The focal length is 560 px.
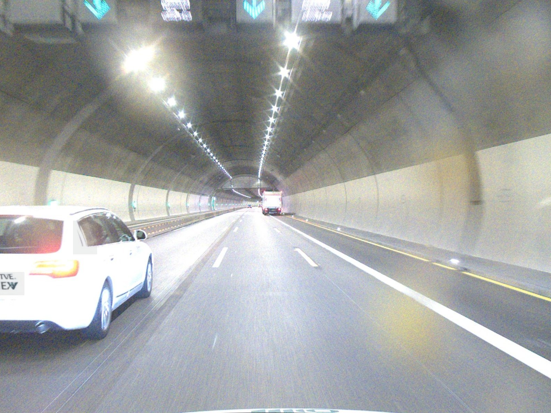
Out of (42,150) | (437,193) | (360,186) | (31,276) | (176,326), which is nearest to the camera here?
(31,276)

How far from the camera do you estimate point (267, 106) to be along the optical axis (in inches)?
1465

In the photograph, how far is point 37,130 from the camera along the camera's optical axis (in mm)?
22988

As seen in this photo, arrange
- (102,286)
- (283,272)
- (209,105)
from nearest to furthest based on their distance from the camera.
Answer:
(102,286) → (283,272) → (209,105)

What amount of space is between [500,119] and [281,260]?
687 cm

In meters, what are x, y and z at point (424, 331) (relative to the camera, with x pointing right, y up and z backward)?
(1.87, -1.49, -7.03)

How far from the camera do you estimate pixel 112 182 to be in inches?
1542

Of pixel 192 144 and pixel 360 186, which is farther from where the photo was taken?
pixel 192 144

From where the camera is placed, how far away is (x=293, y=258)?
16.4 m

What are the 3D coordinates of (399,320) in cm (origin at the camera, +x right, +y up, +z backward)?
(172, -150, -774)

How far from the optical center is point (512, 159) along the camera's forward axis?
1461 centimetres

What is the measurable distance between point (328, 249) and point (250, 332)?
13407mm

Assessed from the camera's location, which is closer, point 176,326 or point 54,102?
point 176,326

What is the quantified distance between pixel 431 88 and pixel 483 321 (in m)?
10.9

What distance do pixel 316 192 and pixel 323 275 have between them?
1770 inches

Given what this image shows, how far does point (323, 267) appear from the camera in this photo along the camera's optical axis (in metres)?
14.2

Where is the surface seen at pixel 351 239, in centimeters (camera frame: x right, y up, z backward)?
(358, -146, -2625)

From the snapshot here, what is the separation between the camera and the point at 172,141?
46.9 m

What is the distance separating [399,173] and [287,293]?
1645cm

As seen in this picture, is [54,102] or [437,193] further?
[54,102]

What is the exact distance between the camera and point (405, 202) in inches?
981

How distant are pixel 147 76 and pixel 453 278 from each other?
1933 centimetres

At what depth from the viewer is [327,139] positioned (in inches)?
1418
